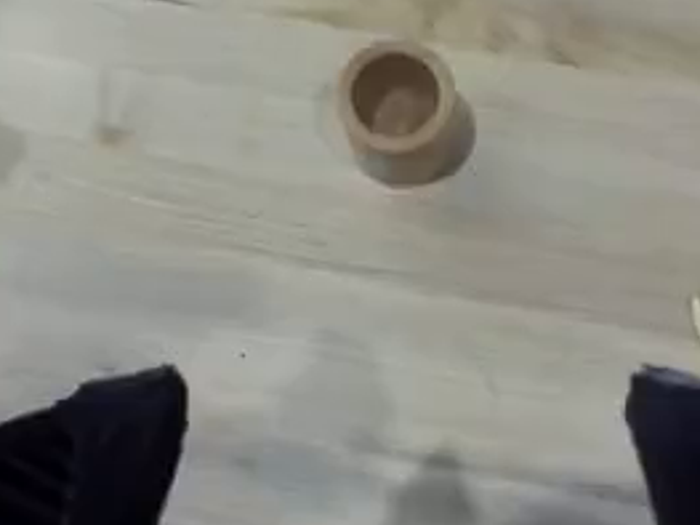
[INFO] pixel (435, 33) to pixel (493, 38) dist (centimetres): 3
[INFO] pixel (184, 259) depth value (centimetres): 53
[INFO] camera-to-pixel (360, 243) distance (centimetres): 52
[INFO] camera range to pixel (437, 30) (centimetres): 54
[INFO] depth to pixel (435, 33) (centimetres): 54
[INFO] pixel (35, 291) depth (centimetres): 54
